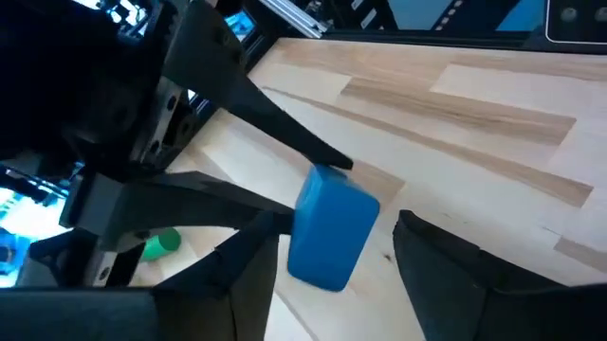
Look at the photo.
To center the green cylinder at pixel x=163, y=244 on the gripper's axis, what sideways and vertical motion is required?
171 millimeters to the left; 137 millimeters down.
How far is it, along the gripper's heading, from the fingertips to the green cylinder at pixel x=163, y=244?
198 millimeters.
